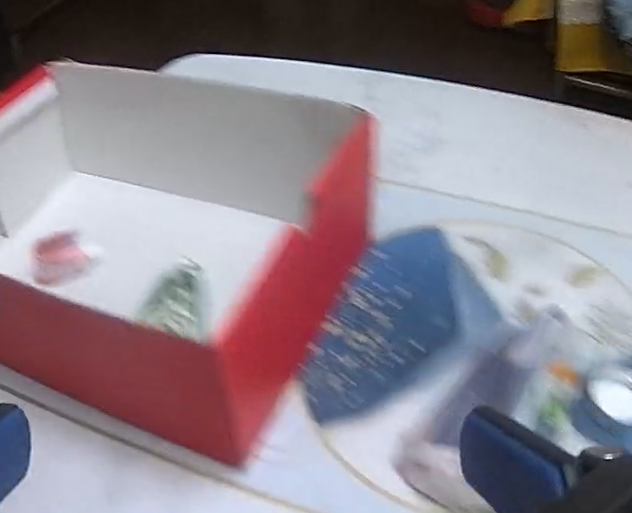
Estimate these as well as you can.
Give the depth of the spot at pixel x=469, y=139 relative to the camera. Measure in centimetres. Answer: Around 58.6 centimetres
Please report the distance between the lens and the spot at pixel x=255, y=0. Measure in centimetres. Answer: Around 277.9 centimetres
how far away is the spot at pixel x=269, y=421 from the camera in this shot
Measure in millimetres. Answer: Around 367 millimetres
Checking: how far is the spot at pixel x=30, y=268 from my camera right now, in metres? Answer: Around 0.472 metres
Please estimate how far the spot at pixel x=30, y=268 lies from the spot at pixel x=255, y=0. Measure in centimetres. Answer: Around 256.9 centimetres
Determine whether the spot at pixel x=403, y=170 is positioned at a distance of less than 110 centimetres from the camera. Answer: Yes
